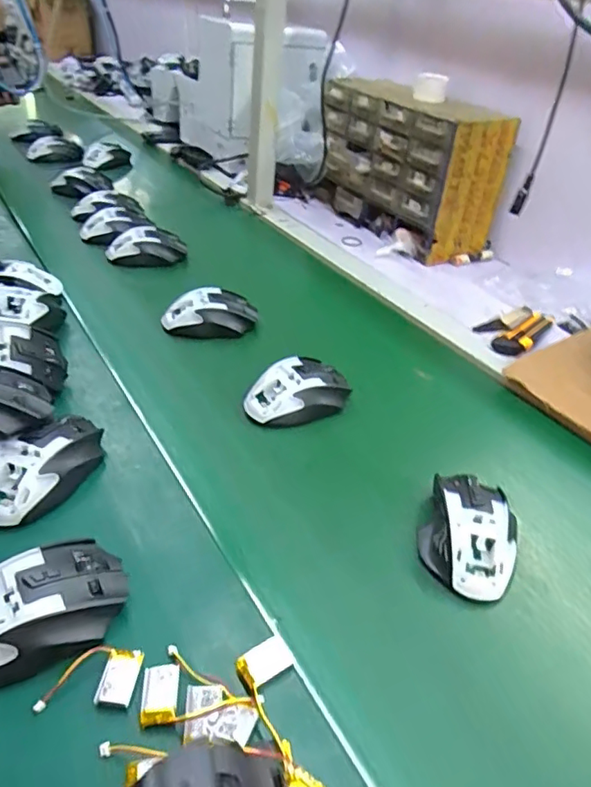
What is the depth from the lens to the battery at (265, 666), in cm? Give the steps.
Opposite edges: (239, 678), (287, 646)
Actual span across the view ≈ 3.7 cm
Apparent span = √((287 − 239)² + (678 − 646)²) = 58 px
Focal length ≈ 550 px
Distance = focal length × actual span ÷ apparent span = 550 × 3.7 ÷ 58 = 35.1 cm
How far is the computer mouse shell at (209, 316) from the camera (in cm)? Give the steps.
Opposite edges: (160, 321), (258, 317)
Actual span across the view ≈ 12.3 cm
Apparent span = √((258 − 160)² + (321 − 317)²) = 98 px
Distance = focal length × actual span ÷ apparent span = 550 × 12.3 ÷ 98 = 69.0 cm
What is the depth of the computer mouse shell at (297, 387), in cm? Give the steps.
Opposite edges: (243, 410), (346, 379)
Actual span across the view ≈ 11.2 cm
Apparent span = √((346 − 243)² + (410 − 379)²) = 108 px
Distance = focal length × actual span ÷ apparent span = 550 × 11.2 ÷ 108 = 57.0 cm
